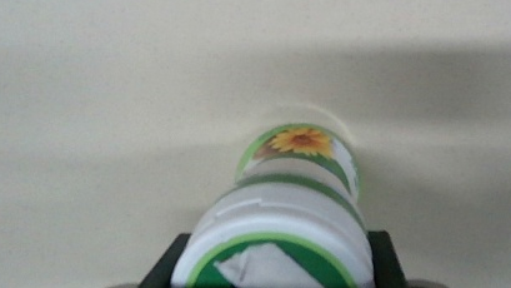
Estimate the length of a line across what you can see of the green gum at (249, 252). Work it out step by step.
Actual span ~ 4.7 cm
Opposite edges: (183, 252), (371, 252)
Span in the image = 371 - 183 = 188 px
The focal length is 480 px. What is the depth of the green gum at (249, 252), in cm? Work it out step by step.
Depth = focal length * actual span / span in the image = 480 * 4.7 / 188 = 12.0 cm
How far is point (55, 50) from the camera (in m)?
0.199
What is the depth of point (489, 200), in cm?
20.1
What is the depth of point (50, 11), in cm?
19.6
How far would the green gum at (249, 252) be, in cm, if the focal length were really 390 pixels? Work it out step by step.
Depth = focal length * actual span / span in the image = 390 * 4.7 / 188 = 9.8 cm
